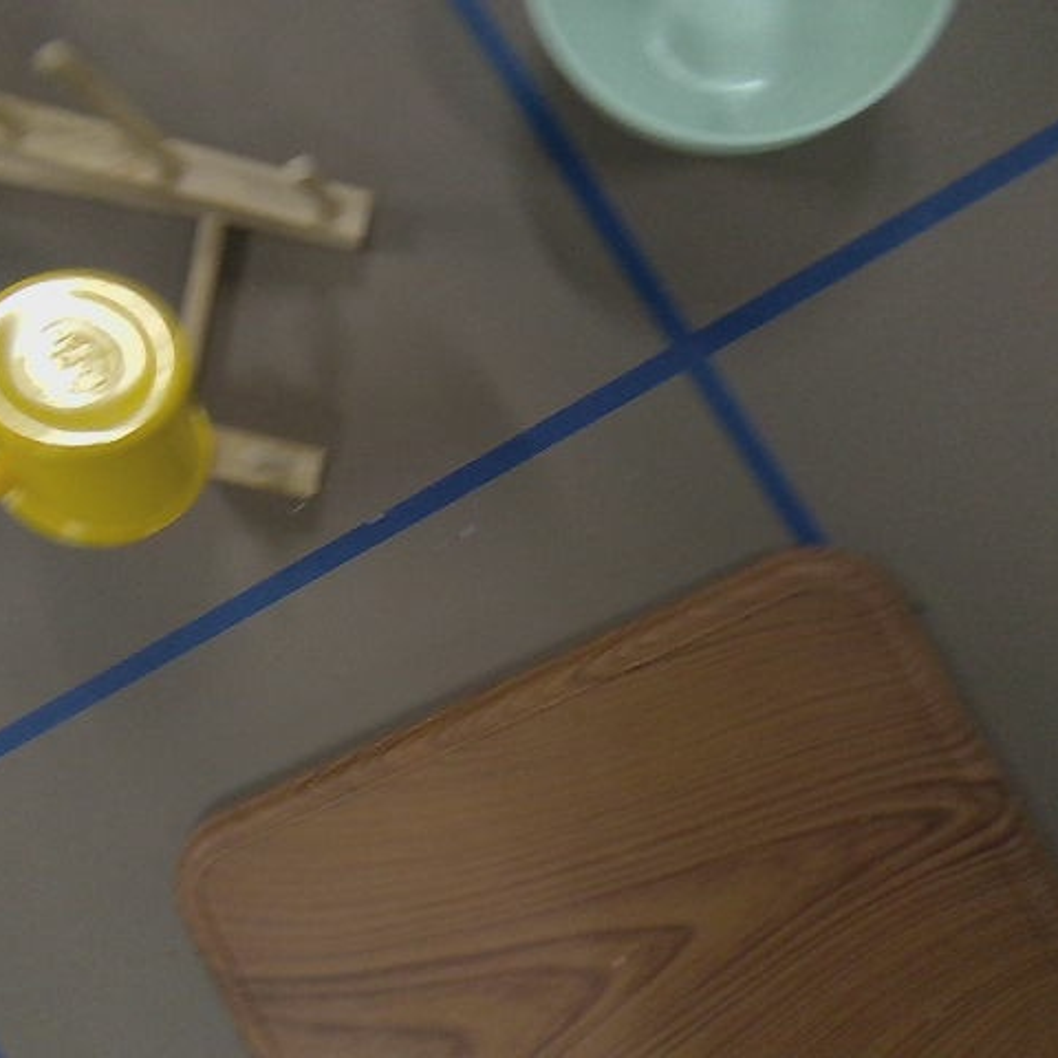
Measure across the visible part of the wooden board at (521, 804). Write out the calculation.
True size ~ 29.0 cm
Opposite edges: (247, 804), (1012, 804)
Size in pixels = 1012 - 247 = 765 px
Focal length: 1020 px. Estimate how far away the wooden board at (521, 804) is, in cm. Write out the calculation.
Distance = focal length * true size / size in pixels = 1020 * 29.0 / 765 = 38.7 cm
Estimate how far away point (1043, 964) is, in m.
0.368
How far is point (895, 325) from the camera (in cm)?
37.2
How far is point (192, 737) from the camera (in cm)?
42.5
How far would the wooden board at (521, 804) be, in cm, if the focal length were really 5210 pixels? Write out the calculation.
Distance = focal length * true size / size in pixels = 5210 * 29.0 / 765 = 197.5 cm
